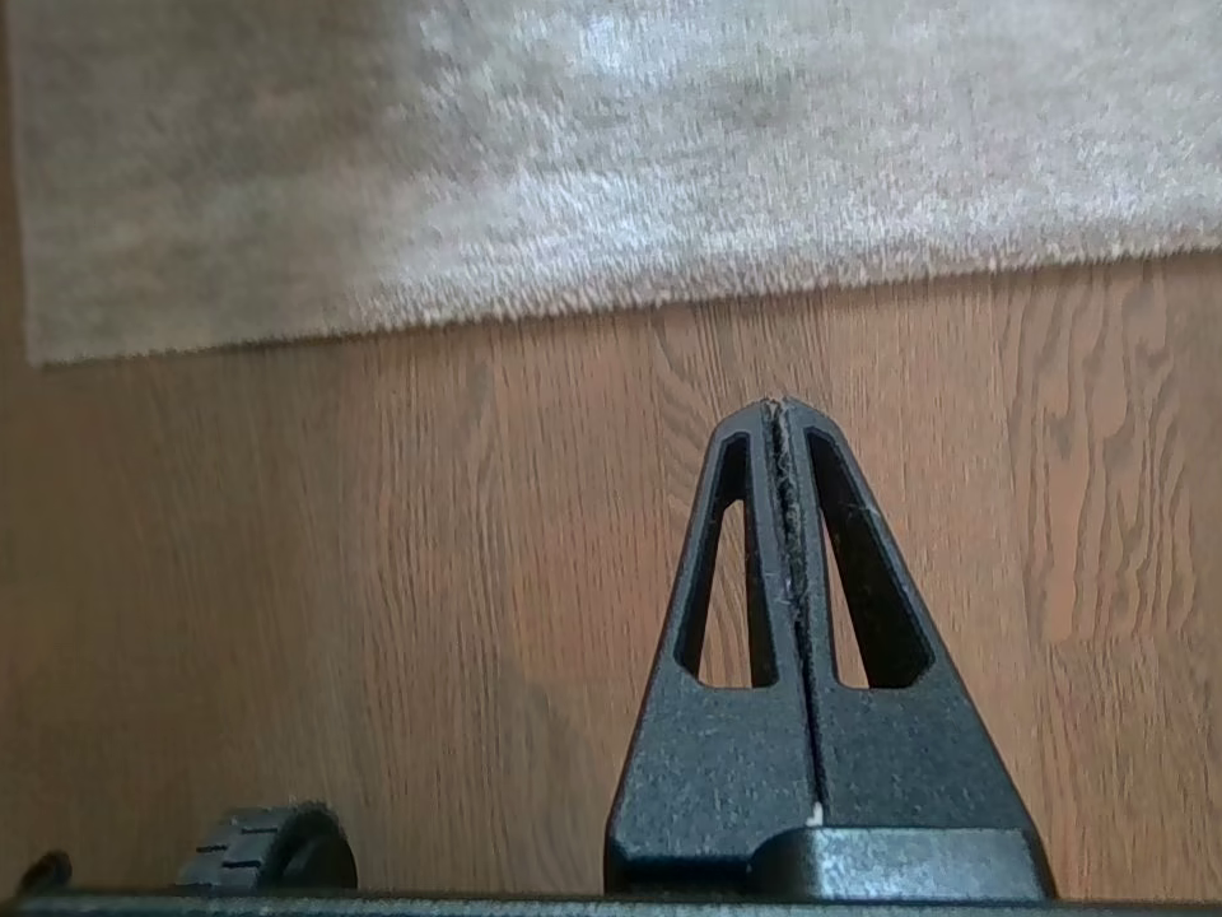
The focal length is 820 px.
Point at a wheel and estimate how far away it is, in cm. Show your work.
Pixel: (278, 848)
Edge pixels: (197, 847), (347, 845)
Apparent span = sqrt((347 - 197)**2 + (847 - 845)**2) = 150 px
True span ~ 9.8 cm
Depth = focal length * true span / apparent span = 820 * 9.8 / 150 = 53.6 cm
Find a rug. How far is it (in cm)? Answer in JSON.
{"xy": [317, 167], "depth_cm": 61.2}
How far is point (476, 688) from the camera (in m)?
0.602
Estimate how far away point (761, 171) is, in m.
0.598
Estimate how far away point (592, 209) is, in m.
0.602
